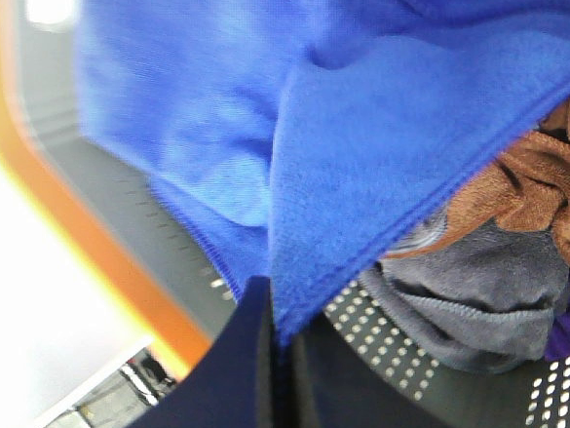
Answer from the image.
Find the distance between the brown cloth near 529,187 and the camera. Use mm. 263 mm
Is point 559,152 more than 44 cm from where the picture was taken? no
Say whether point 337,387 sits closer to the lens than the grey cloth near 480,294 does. yes
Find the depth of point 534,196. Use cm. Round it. 26 cm
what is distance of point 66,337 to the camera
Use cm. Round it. 25 cm
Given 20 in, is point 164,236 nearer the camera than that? yes
